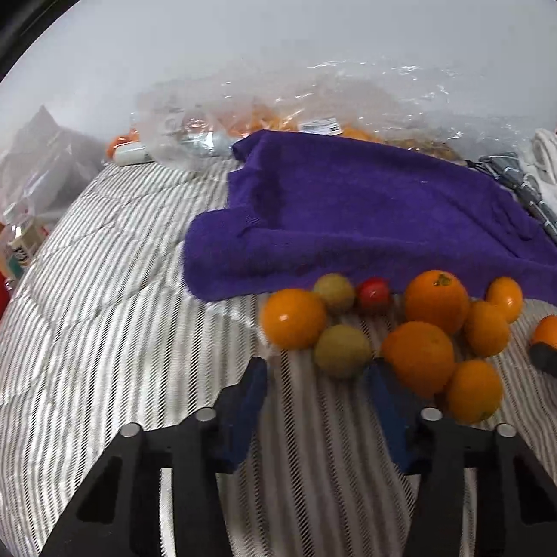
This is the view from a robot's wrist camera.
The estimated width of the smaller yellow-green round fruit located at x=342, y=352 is 2.5 centimeters.
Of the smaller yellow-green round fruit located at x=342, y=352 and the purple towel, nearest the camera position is the smaller yellow-green round fruit.
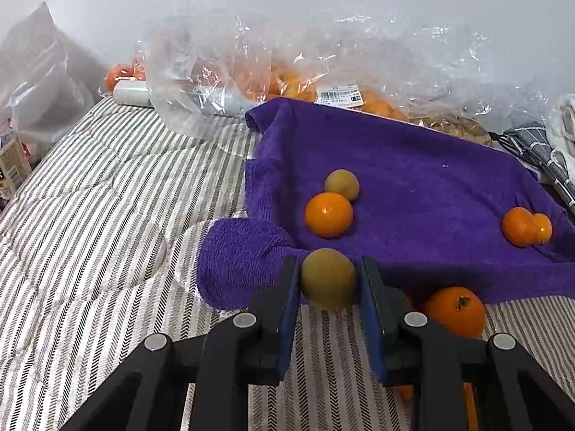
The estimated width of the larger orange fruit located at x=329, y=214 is 3.1 centimeters.
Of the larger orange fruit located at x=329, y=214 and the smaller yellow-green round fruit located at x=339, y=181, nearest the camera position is the larger orange fruit.
